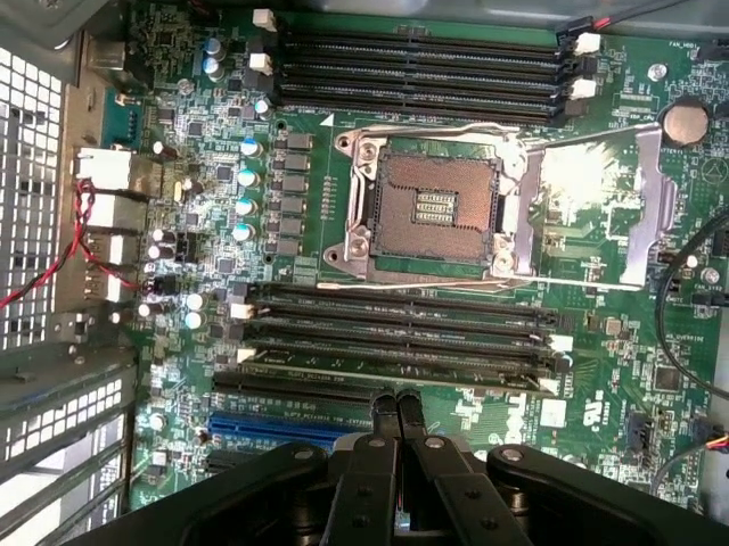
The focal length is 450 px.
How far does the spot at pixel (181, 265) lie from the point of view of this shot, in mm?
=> The spot at pixel (181, 265) appears at a camera distance of 227mm.
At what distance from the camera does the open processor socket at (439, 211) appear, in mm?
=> The camera sees the open processor socket at (439, 211) at a depth of 218mm.
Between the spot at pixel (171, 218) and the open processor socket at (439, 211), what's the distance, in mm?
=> The distance separating the spot at pixel (171, 218) and the open processor socket at (439, 211) is roughly 135mm.
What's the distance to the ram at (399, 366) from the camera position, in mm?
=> The ram at (399, 366) is at a depth of 221mm.
